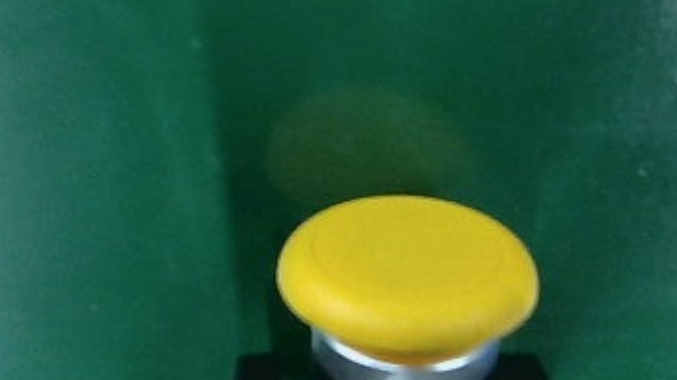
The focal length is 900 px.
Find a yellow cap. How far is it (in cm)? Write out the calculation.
Location: (408, 278)
Opposite edges: (278, 280), (538, 280)
Apparent size = 538 − 278 = 260 px
True size ≈ 4.1 cm
Depth = focal length × true size ÷ apparent size = 900 × 4.1 ÷ 260 = 14.2 cm
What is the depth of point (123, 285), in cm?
15.7
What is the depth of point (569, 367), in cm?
17.2
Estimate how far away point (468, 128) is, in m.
0.156
